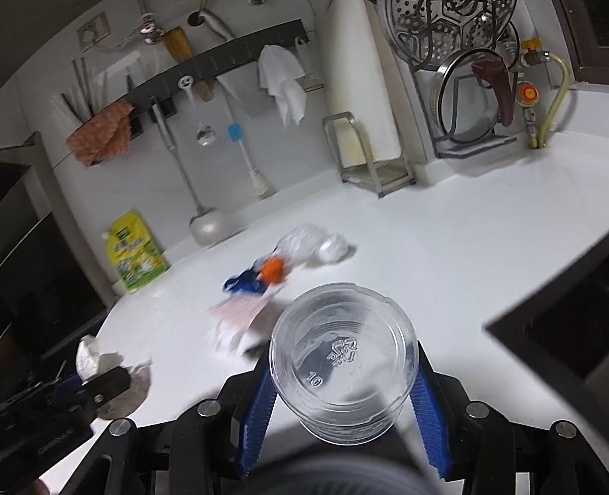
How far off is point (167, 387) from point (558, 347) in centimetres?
37.8

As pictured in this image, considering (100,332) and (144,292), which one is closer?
(100,332)

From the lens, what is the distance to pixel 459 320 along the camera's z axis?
0.225 meters

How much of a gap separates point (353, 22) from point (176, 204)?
1.785 ft

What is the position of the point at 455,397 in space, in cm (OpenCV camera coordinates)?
(4.3, 4.3, 7.3)

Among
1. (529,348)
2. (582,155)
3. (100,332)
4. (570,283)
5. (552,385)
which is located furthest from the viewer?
(100,332)

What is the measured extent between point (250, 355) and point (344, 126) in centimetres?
47.8

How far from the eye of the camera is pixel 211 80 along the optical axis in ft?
1.996

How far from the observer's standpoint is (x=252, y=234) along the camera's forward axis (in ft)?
2.160

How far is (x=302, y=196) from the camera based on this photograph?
2.452 ft

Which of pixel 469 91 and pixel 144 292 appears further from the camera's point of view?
pixel 144 292

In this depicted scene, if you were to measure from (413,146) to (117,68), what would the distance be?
69.5 cm

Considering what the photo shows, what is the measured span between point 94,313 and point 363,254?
27.17 inches

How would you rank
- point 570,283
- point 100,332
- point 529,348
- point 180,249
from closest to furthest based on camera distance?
point 529,348 < point 570,283 < point 100,332 < point 180,249

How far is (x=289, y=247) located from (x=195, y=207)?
41.5cm

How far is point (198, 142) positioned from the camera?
65.7cm

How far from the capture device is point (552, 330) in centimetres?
16.9

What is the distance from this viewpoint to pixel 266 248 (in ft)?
1.784

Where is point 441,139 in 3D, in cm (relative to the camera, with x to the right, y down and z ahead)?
(22.9, -19.1, 47.2)

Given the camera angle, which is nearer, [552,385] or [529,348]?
[552,385]

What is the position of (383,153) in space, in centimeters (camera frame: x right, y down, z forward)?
(12.6, -15.6, 48.1)

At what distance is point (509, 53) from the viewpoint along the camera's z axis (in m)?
0.420

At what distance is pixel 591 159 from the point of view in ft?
1.218
